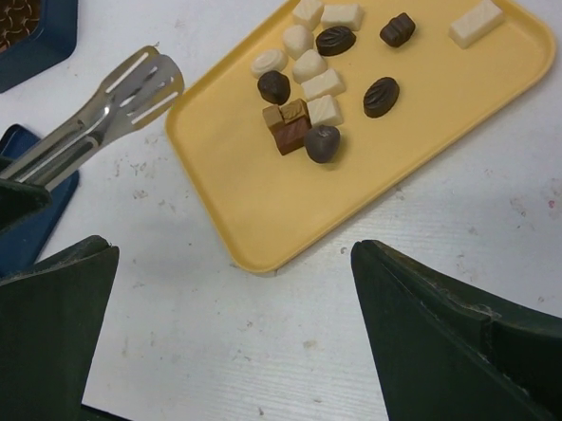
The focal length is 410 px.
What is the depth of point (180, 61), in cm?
48.5
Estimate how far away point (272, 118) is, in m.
0.381
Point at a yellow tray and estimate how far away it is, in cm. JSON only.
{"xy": [277, 198], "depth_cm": 38.0}
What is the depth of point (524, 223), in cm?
28.6
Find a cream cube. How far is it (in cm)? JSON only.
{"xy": [322, 107], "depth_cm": 36.4}
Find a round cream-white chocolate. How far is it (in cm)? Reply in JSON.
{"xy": [271, 60], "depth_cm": 40.5}
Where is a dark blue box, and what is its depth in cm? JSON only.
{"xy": [20, 27], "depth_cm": 59.5}
